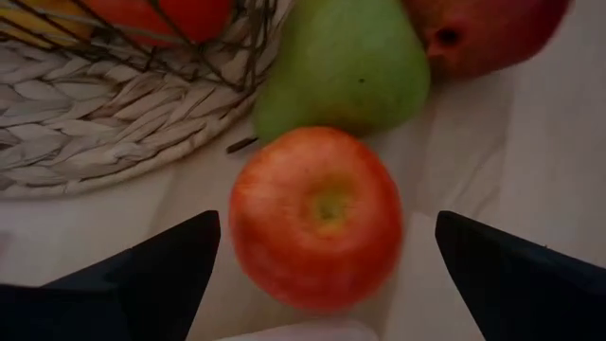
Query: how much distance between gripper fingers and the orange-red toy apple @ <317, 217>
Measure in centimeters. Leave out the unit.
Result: 0.7
